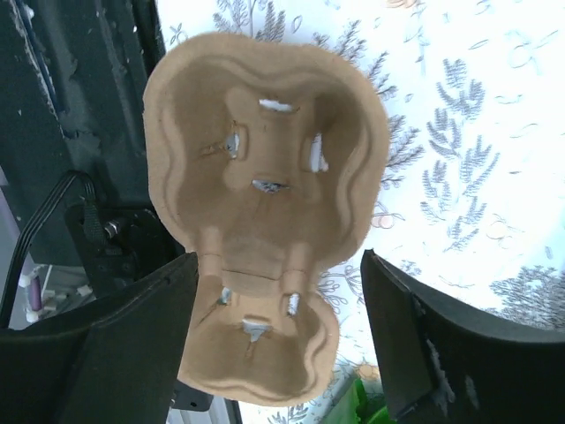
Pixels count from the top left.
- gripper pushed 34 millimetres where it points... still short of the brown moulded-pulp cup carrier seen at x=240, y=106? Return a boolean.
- True
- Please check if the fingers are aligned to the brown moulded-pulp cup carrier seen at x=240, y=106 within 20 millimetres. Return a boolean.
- False
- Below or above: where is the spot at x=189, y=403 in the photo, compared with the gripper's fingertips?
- Below
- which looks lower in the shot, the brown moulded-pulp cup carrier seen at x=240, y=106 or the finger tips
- The finger tips
